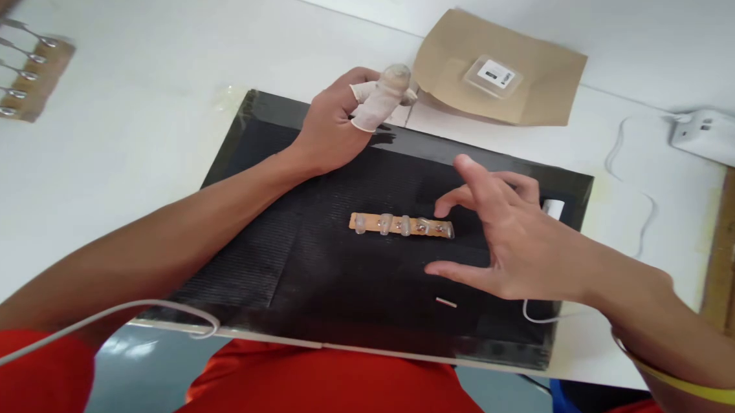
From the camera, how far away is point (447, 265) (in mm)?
164

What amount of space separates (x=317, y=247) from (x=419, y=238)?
0.113m

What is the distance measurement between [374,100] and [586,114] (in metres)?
0.318

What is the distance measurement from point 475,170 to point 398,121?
0.160m

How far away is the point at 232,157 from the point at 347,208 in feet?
0.472

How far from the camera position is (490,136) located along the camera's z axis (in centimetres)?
23.6

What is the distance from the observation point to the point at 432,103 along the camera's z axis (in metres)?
0.231

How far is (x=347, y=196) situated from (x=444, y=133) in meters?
0.156

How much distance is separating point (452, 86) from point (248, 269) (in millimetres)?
364

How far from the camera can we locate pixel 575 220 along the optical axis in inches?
9.75

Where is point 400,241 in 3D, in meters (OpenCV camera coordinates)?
(0.038, 0.052, 0.228)

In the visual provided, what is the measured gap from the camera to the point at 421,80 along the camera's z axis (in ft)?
0.764

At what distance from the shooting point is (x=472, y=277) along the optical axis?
15.3 cm

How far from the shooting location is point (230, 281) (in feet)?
0.722

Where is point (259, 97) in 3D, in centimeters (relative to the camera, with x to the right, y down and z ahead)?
(-11.9, -15.9, 22.3)

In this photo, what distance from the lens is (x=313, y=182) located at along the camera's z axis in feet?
0.744

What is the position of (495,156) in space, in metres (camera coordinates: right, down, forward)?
(0.165, -0.085, 0.242)

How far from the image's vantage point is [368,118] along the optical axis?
14.0 centimetres
